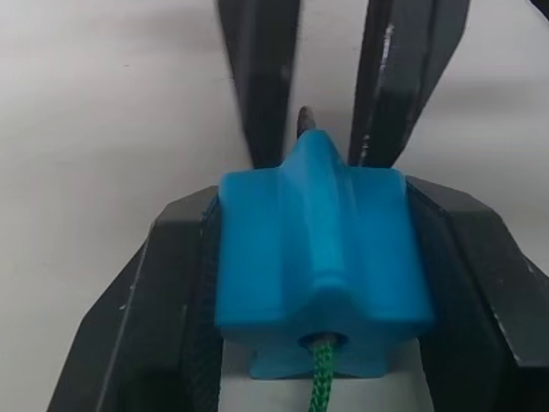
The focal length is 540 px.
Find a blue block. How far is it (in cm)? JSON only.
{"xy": [319, 275], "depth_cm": 6.7}
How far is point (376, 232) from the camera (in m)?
0.08
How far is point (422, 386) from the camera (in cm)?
8.7
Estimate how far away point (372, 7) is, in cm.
9.9
